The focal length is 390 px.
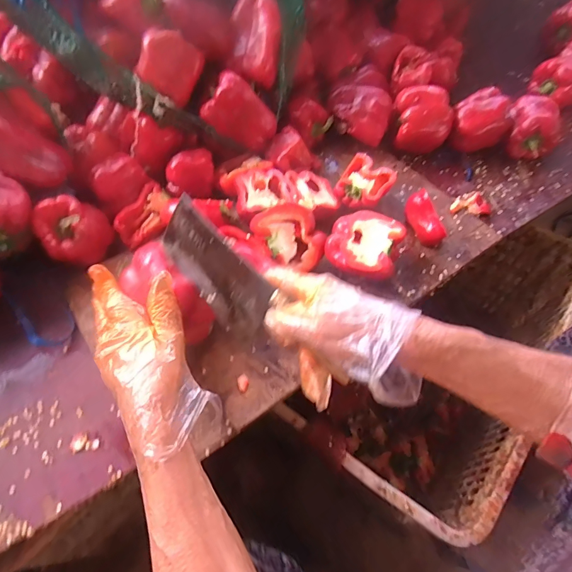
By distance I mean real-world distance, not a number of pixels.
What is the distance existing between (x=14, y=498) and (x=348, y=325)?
386 millimetres

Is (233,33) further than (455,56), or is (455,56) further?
(455,56)

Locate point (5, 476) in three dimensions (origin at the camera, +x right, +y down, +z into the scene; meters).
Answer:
(-0.292, 0.198, 0.407)

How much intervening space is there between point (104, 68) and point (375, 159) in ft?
1.394

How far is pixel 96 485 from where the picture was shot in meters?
0.409

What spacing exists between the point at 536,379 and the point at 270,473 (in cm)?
56.4

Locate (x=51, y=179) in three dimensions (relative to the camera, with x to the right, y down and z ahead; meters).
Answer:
(-0.316, -0.143, 0.527)

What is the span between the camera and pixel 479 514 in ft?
1.506

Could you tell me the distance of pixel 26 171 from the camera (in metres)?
0.505

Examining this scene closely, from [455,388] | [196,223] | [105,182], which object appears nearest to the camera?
[455,388]

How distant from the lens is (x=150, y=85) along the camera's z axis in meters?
0.540

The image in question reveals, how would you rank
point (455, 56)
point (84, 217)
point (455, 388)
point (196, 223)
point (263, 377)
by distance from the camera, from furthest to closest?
point (455, 56), point (84, 217), point (263, 377), point (196, 223), point (455, 388)

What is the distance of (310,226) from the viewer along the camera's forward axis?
512 millimetres

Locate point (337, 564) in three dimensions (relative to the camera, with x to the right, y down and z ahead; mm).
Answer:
(88, 471, 661)

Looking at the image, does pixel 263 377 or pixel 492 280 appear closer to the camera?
pixel 263 377

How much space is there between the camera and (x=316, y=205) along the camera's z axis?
0.551 m

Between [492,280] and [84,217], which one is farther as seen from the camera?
[492,280]

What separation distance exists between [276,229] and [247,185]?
0.096 m

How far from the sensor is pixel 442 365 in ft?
0.973

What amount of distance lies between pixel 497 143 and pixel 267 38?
0.402 metres

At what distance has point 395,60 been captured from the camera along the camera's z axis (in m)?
0.655

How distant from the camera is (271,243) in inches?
19.49

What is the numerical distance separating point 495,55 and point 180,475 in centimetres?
118.1
